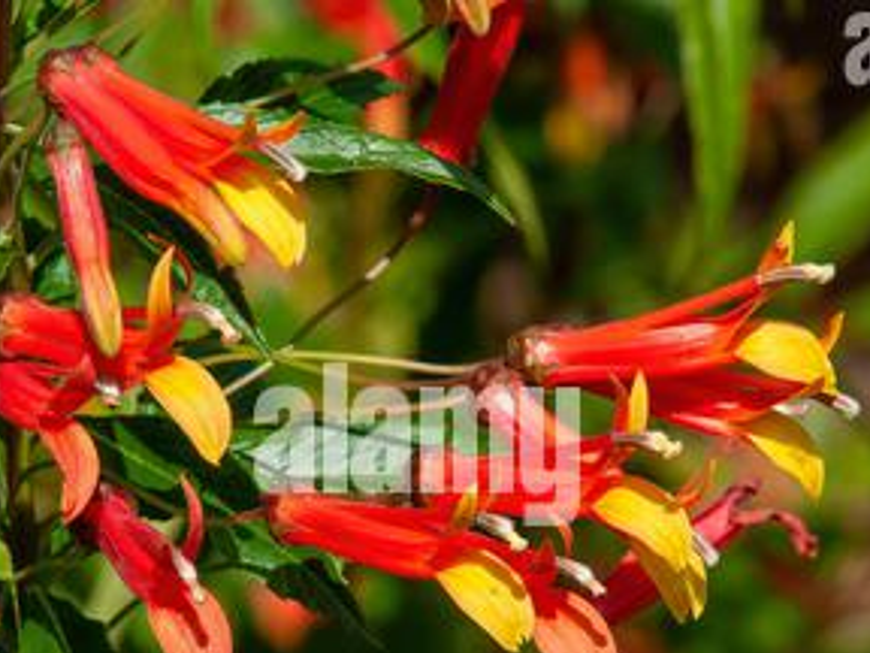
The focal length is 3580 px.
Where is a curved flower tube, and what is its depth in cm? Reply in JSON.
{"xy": [185, 155], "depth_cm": 40.6}
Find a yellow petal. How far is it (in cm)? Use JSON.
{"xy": [657, 542], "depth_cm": 41.3}
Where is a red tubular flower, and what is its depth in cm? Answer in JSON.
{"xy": [463, 575], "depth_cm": 41.9}
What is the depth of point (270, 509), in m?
0.421
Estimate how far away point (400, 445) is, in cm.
43.9
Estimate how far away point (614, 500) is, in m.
0.417
